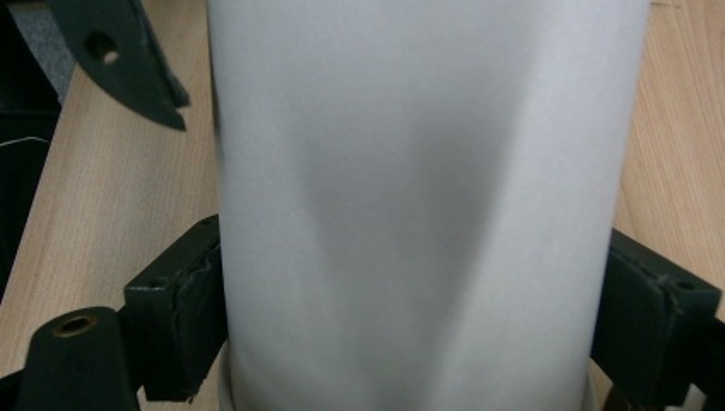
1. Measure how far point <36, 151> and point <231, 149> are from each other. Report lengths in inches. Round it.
Roughly 13 inches
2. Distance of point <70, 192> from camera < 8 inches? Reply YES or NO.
YES
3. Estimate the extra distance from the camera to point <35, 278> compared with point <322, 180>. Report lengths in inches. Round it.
Roughly 3 inches
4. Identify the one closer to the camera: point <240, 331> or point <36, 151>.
Point <240, 331>
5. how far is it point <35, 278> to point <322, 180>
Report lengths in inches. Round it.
Roughly 6 inches
